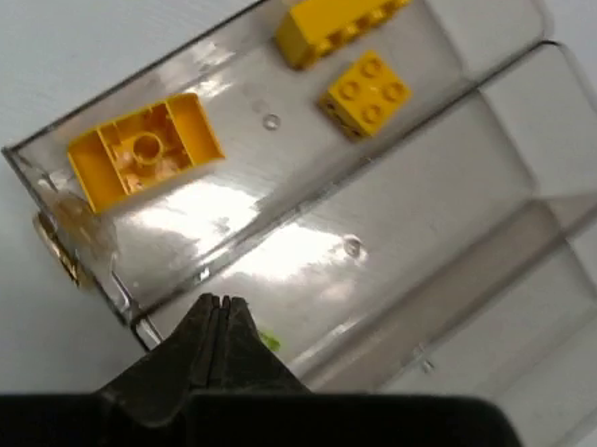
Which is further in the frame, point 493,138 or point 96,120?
point 493,138

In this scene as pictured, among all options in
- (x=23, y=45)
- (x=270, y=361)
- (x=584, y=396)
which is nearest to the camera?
(x=270, y=361)

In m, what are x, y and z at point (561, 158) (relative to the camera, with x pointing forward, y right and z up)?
(0.296, 0.138, 0.034)

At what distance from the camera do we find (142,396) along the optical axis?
0.075m

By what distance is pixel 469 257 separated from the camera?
0.997 ft

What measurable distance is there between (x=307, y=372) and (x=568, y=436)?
0.165 metres

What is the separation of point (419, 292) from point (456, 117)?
0.324ft

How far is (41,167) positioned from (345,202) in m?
0.151

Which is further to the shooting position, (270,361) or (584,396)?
(584,396)

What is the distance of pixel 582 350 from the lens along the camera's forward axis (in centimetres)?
32.3

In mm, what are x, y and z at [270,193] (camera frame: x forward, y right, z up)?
(272, -15, 15)

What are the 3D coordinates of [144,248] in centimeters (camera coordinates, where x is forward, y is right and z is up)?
(25.3, -7.5, -1.2)

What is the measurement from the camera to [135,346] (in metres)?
0.251

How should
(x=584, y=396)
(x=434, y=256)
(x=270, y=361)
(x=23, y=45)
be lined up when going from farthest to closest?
(x=584, y=396) → (x=434, y=256) → (x=23, y=45) → (x=270, y=361)

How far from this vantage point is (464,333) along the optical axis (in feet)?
0.989

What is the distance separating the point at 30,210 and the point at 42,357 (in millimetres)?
71

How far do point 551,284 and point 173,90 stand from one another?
0.780ft

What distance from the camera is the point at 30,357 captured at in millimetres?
237

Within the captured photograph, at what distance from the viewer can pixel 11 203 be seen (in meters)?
0.237

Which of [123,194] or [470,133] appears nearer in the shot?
[123,194]

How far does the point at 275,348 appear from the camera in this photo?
0.268 meters

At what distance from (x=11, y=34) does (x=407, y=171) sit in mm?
211

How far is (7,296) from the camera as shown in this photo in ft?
0.771
